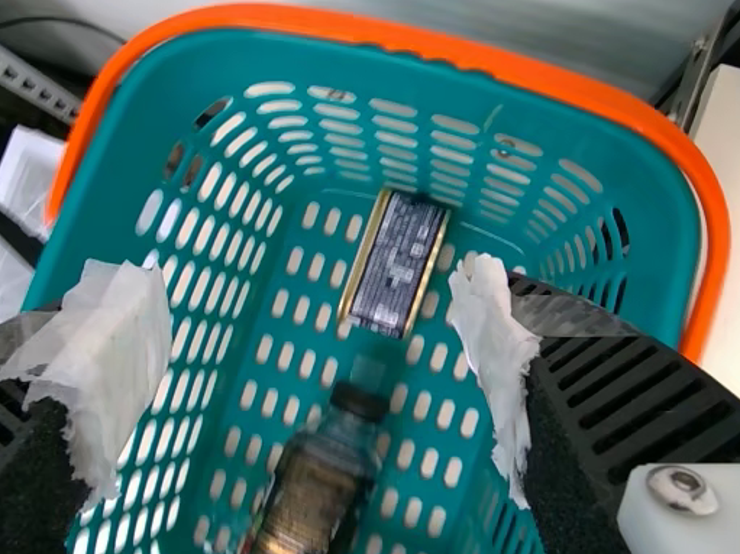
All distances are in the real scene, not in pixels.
**Question:** So how far is the spot at pixel (290, 324) from the spot at pixel (356, 288)? Round it.
**Answer:** About 8 cm.

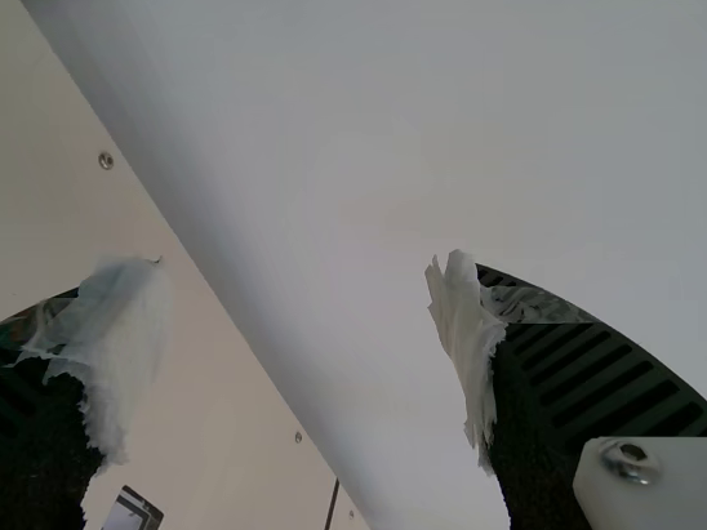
**Question:** So how far is the spot at pixel (601, 183) from the spot at pixel (506, 129)? Round it.
**Answer:** About 9 cm.

